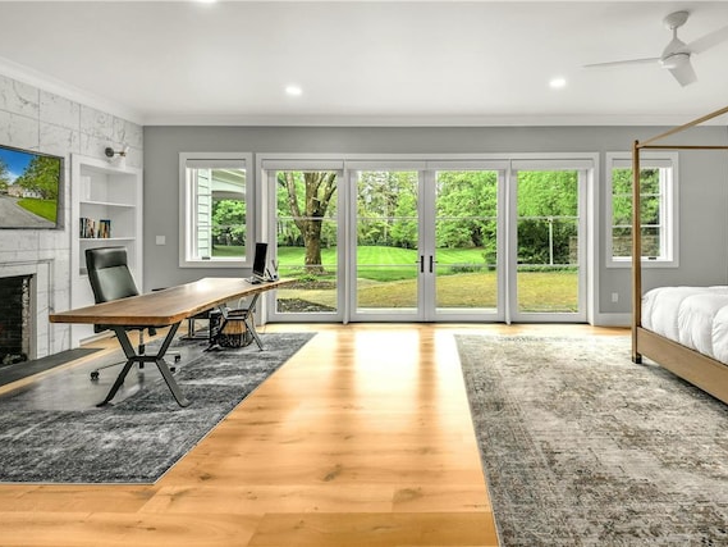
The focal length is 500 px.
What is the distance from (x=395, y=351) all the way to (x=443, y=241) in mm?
2149

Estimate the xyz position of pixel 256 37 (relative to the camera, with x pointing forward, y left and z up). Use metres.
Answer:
(3.86, 0.82, 1.79)

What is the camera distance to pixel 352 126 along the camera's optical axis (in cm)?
628

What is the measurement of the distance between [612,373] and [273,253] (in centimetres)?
425

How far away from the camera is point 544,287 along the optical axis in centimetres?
638

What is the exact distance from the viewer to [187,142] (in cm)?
638

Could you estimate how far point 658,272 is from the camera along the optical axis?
243 inches

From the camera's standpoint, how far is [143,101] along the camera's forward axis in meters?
5.70

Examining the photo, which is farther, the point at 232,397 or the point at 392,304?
the point at 392,304

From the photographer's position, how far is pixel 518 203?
630cm

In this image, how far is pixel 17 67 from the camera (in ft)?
14.5

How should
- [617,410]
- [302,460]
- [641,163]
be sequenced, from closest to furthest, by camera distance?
[302,460], [617,410], [641,163]

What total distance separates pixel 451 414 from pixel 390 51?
2.84 meters

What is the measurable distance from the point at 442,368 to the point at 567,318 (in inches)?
117

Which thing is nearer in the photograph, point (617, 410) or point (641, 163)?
point (617, 410)

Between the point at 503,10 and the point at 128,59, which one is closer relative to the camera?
the point at 503,10

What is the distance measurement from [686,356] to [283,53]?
3773 mm

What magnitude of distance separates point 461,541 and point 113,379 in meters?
3.10

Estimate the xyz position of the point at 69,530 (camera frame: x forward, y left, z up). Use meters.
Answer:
(1.83, 1.05, -0.92)

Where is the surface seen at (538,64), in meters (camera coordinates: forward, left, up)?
(4.31, -1.51, 1.81)

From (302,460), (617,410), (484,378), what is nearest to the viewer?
(302,460)

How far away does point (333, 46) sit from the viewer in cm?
397

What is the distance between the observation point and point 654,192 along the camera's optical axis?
6197mm
